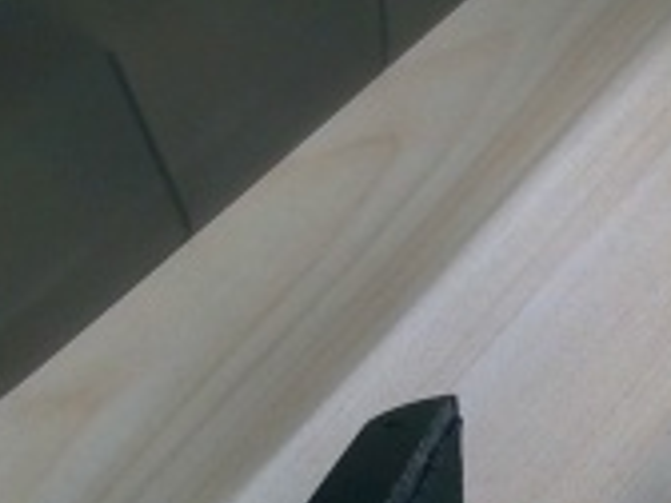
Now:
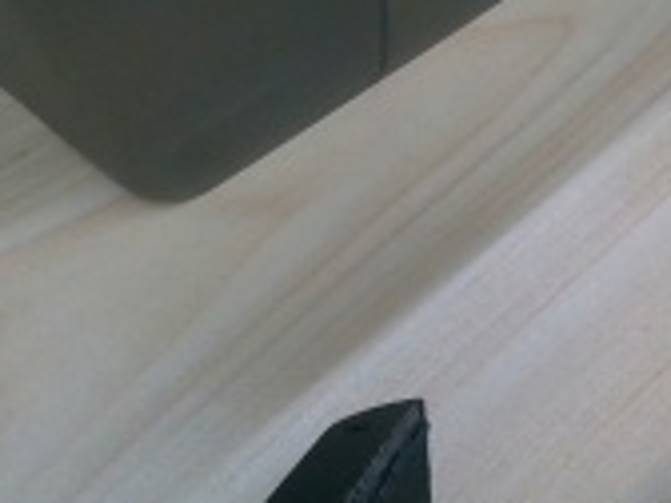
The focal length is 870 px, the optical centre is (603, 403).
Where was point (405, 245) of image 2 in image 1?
[224, 424]
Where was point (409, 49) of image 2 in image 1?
[216, 201]
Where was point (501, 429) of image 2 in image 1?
out of view
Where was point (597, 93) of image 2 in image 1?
[427, 217]
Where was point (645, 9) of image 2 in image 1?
[476, 112]
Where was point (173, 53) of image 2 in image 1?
out of view
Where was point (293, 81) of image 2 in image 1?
[75, 271]
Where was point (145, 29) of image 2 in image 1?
out of view
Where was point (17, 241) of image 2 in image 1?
out of view
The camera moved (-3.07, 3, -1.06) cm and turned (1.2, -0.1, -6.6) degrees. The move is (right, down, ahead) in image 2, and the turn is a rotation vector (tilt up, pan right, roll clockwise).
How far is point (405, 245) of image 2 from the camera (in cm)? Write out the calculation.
Same point in image 1: (224, 424)
Lens distortion: small
Corrected for the turn = (224, 424) rotated by (-1.2, 0.1, 6.6) degrees = (225, 399)
Parallax in x = 225 - 405 = -180 px
Pixels from centre = 225 - 603 = -378 px
Depth = (focal length × move right - pixels from centre × move ahead) / parallax = (870 × (-3.07) - (-378) × (-1.06)) / (-180) = (-2670.9 - 400.68) / (-180) = -3071.58 / (-180) = 17.1 cm
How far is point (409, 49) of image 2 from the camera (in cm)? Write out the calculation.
Same point in image 1: (216, 201)
Lens distortion: small
Corrected for the turn = (216, 201) rotated by (-1.2, 0.1, 6.6) degrees = (244, 178)
Parallax in x = 244 - 409 = -165 px
Pixels from centre = 244 - 603 = -359 px
Depth = (focal length × move right - pixels from centre × move ahead) / parallax = (870 × (-3.07) - (-359) × (-1.06)) / (-165) = (-2670.9 - 380.54) / (-165) = -3051.44 / (-165) = 18.5 cm
